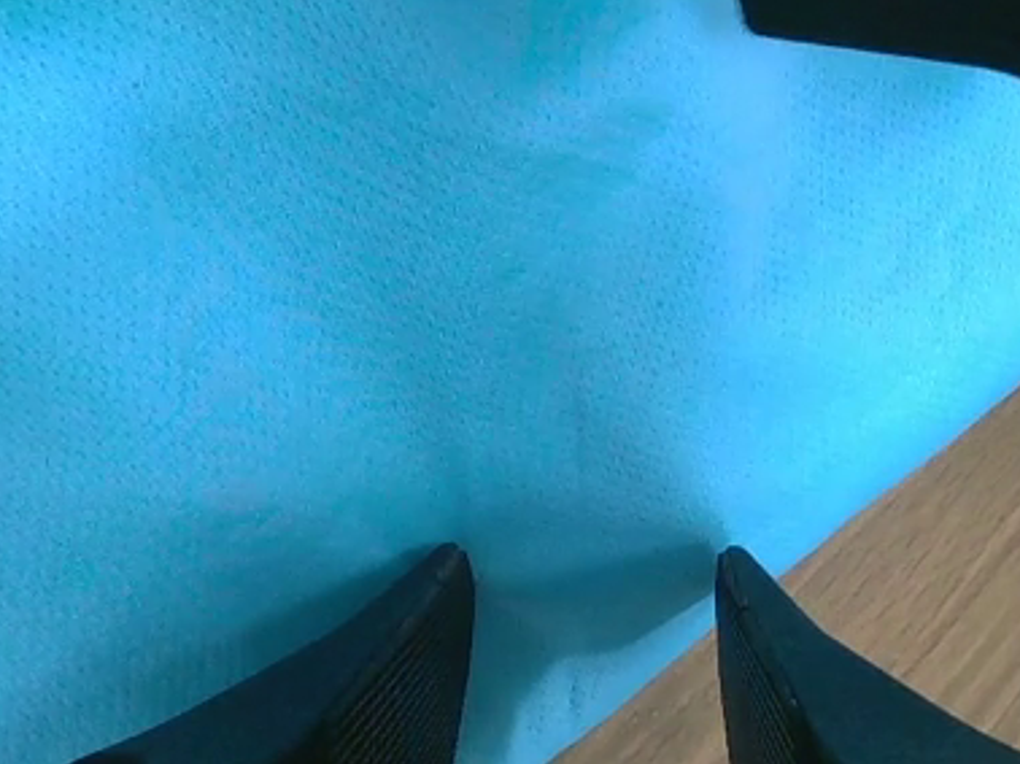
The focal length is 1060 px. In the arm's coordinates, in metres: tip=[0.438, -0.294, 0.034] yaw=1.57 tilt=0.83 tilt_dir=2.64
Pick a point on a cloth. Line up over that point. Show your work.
Cloth: at (295, 187)
Going straight down, the gripper lands at: (577, 565)
Error right in the picture ≈ -0.037 m
Error up in the picture ≈ 0.052 m
Picture right, in the arm's axes = (cos(yaw), sin(yaw)) = (cos(1.57), sin(1.57)) = (0.001, 1.000)
Picture up, in the arm's axes = (-sin(yaw), cos(yaw)) = (-1.000, 0.001)
Move = error right * picture right + error up * picture up = -0.037 * (0.001, 1.000) + 0.052 * (-1.000, 0.001) = (-0.052, -0.037) m
New position = tip + move = (0.438, -0.294) + (-0.052, -0.037) = (0.386, -0.331) m
Distance to move = sqrt((-0.052)^2 + (-0.037)^2) = 0.064 m
Lined up before moving (within 0.02 m)? 0.064 >= 0.02, so no
